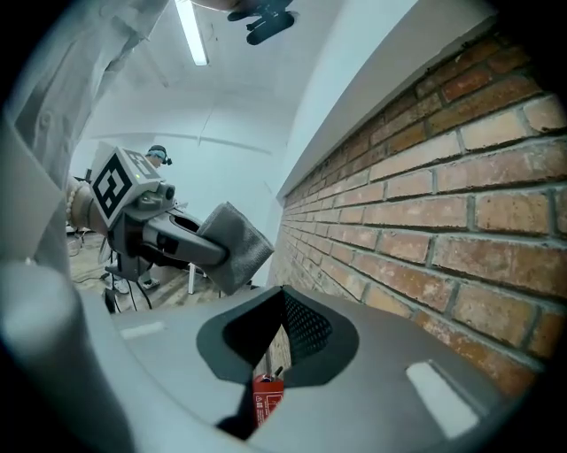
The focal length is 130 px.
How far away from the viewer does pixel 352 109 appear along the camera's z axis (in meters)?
0.289

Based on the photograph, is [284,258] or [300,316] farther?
[284,258]

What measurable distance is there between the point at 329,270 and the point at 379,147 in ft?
1.343

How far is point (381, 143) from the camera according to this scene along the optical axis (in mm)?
286

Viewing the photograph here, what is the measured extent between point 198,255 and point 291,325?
130 mm

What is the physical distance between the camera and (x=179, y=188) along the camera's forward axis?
1.734 meters

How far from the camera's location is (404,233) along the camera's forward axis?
0.659 ft

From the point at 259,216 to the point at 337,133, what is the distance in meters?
1.598

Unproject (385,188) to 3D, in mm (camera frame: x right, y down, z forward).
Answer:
(240, -80, 265)

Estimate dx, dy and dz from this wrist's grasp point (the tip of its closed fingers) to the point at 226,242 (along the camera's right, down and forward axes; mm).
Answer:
(-68, -27, 60)

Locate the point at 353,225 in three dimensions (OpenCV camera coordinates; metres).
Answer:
(0.205, 0.007, 0.368)

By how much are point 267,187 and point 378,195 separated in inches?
70.37

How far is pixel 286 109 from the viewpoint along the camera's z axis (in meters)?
2.030

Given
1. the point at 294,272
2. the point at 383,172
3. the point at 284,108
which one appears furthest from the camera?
the point at 284,108

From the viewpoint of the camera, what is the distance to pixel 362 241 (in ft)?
1.019

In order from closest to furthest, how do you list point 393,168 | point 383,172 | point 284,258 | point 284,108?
point 393,168 < point 383,172 < point 284,258 < point 284,108

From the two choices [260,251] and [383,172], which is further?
[383,172]

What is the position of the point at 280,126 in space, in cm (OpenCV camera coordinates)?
(-5.4, -167.5, 201.5)

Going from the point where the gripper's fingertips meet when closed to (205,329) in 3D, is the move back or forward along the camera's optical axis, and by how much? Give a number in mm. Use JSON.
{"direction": "back", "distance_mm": 60}

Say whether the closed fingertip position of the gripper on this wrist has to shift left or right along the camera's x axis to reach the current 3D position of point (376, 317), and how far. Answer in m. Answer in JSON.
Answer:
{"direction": "right", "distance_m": 0.057}

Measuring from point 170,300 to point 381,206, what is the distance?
73.46 inches

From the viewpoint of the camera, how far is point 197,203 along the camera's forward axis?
5.843 ft

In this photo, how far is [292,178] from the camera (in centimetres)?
100.9

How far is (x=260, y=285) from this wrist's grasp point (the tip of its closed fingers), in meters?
1.973

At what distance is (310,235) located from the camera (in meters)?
0.669

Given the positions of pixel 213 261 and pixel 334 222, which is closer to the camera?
pixel 213 261

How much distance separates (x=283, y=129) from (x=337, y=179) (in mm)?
2089
